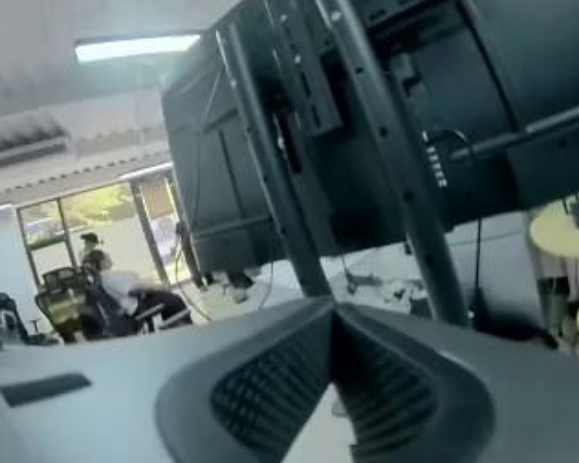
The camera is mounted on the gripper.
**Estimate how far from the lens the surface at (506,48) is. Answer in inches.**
Around 11.3 inches.

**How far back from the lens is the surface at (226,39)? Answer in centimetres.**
Around 44.1 centimetres.

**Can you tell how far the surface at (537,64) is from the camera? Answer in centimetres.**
Around 26.9 centimetres.

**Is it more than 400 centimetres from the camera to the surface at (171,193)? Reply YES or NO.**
YES.

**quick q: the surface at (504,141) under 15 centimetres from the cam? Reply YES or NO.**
NO.

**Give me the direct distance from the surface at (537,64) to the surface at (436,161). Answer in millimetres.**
Around 233 millimetres.

